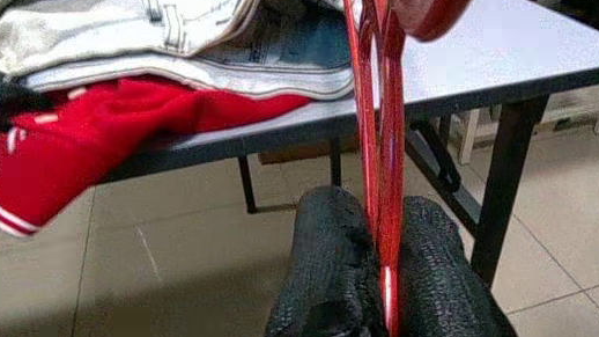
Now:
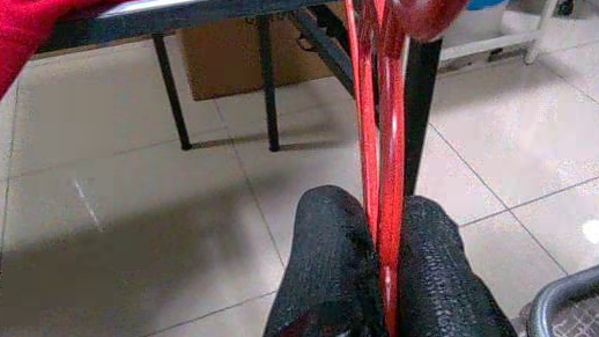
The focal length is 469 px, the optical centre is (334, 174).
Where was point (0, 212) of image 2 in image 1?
[77, 267]
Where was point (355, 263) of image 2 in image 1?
on the gripper
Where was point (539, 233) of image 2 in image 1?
out of view
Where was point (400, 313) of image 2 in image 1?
on the gripper
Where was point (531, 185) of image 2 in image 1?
out of view
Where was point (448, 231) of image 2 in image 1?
on the gripper
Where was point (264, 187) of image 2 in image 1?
hidden
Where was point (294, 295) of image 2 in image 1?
on the gripper
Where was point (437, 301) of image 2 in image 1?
on the gripper
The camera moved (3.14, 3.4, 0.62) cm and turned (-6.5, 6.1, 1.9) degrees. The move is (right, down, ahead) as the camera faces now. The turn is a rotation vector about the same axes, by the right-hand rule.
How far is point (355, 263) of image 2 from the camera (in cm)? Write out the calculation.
Match in image 1: it moves with the camera, so can't triangulate
Estimated depth ≈ 6.5 cm
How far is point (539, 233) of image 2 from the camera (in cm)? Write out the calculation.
Match in image 1: out of view, so can't triangulate
Estimated depth ≈ 102.6 cm
